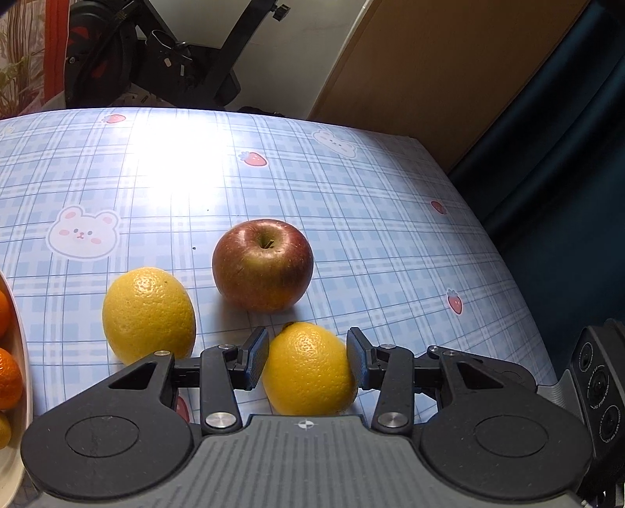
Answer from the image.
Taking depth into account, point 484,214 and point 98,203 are 0.624 metres apart.
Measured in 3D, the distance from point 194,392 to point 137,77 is 1.112 metres.
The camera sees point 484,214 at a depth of 0.516 metres.
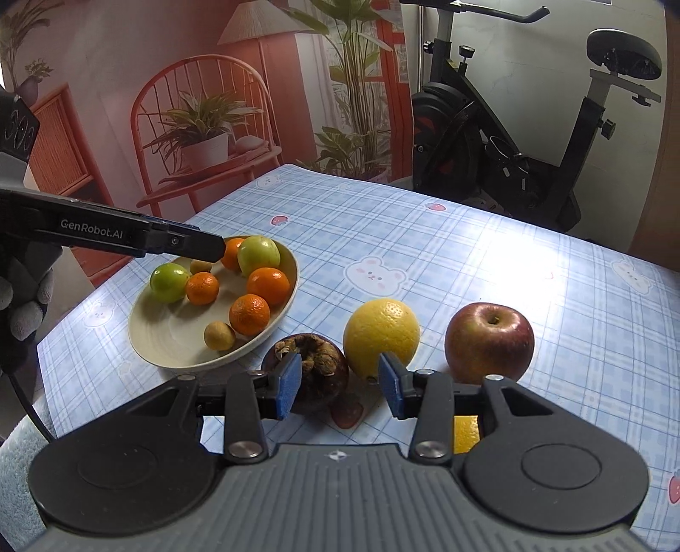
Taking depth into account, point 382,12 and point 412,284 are 1.039 metres apart.
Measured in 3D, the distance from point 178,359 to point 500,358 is 0.281 metres.
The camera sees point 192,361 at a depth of 0.285 metres.
